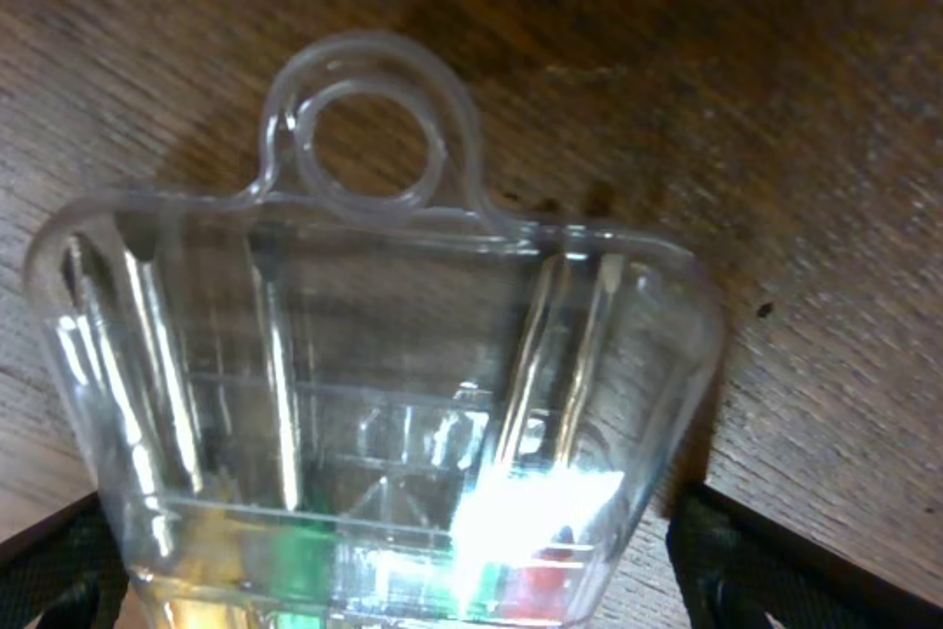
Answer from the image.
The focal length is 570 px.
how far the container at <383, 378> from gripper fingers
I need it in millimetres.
29 mm.
